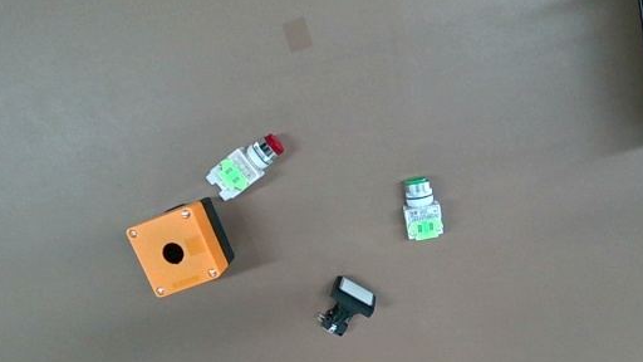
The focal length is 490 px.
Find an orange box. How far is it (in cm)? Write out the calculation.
Position in the image: (183, 250)
Edges: (166, 212), (196, 284)
Span in the image = √((196 − 166)² + (284 − 212)²) = 78 px
True span ≈ 7.8 cm
Depth = focal length × true span ÷ span in the image = 490 × 7.8 ÷ 78 = 49.0 cm
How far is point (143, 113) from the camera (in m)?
0.52
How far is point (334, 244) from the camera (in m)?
0.55
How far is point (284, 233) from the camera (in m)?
0.54
